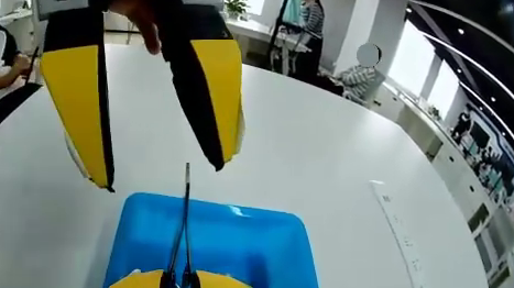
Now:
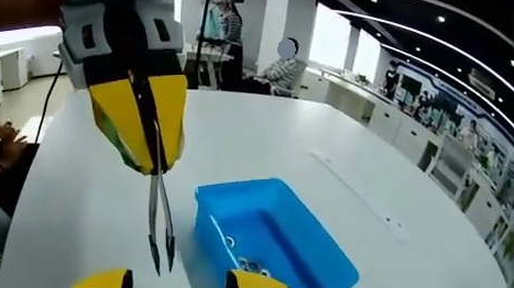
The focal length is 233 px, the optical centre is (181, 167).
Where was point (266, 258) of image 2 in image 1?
out of view
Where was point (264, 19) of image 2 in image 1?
[350, 21]
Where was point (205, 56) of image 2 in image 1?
[281, 41]
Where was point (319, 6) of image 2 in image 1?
[407, 22]
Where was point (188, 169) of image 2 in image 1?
[184, 157]
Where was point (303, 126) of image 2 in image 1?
[369, 144]
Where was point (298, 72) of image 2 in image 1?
[375, 83]
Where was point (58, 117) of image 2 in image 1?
hidden
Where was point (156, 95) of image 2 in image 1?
moved
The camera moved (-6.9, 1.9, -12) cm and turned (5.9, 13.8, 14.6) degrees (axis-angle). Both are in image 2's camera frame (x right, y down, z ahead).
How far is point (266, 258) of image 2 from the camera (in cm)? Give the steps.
In image 1: out of view, so can't triangulate
Depth ≈ 23.7 cm
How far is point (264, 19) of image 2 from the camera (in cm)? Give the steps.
In image 1: (350, 21)
Lens distortion: too large to triangulate
Depth ≈ 356.3 cm
